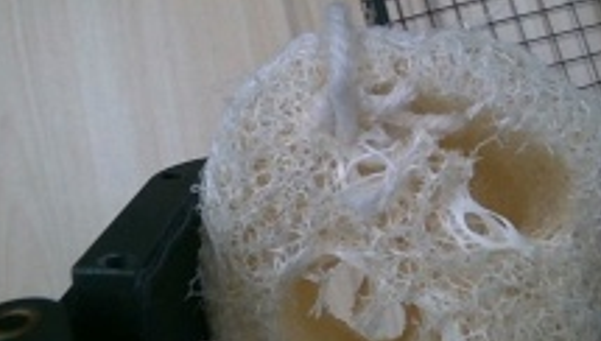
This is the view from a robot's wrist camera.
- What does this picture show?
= A close-up of a pale, fibrous loofah with a cord through it, next to a black gripper part and a dark wire mesh on a light surface.
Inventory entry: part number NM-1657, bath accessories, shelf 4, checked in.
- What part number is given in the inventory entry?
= NM-1657
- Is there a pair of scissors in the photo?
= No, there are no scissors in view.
- Report the point-to-point distance between the loofah at (412, 250) and point (250, 57). Measure in cm. Roughly is fine.
= 22
- please estimate depth for the loofah at (412, 250)
Measure in cm. Roughly is fine.
= 8
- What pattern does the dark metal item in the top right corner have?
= A grid of crossing wires
